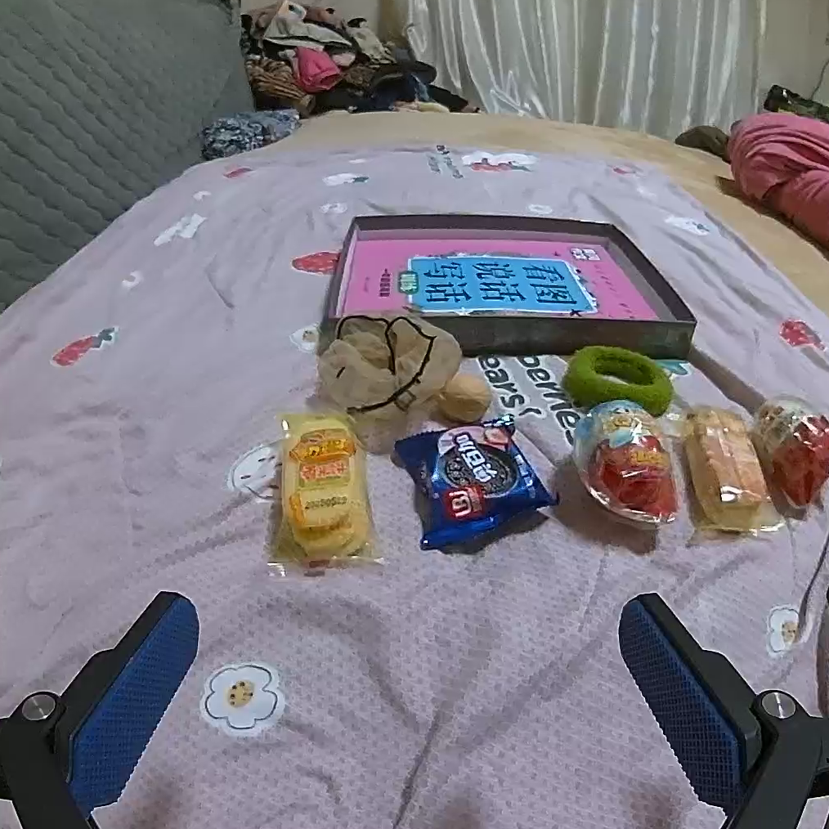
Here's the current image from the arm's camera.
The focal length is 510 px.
Input: Which one is closer up, the pink book or the yellow biscuit pack at column 325, row 494?
Output: yellow biscuit pack
Input: The orange wafer pack at column 726, row 469 to the yellow biscuit pack at column 325, row 494, how far? I need it in cm. Round it.
Output: 22
Input: which of the dark shallow box and the red egg-shaped pack at column 628, row 473 does the camera see from farther away
Output: dark shallow box
Input: Of the blue Oreo pack at column 472, row 481 and the beige pouch, which lies nearer to the camera?
Output: blue Oreo pack
Input: Edge to edge, how wide is the yellow biscuit pack at column 325, row 494? I need it in cm. Round it.
Output: 4
Input: What's the range from the camera to the orange wafer pack at column 726, row 469? I need it in cm. Round it.
Output: 24
